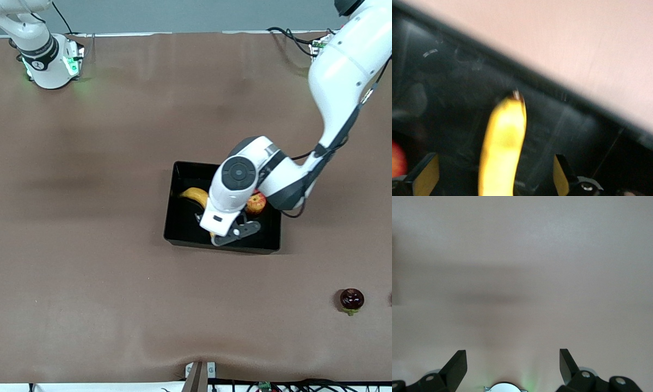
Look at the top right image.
Give me the in-plane correction for aiming the gripper at the banana near (502, 150). Give it in inches. Just the number. Positive means right and down.
(+0.2, -0.2)

How far does the banana near (502, 150) lie from the point of view of this shot, in inches? Just the number.
7.2

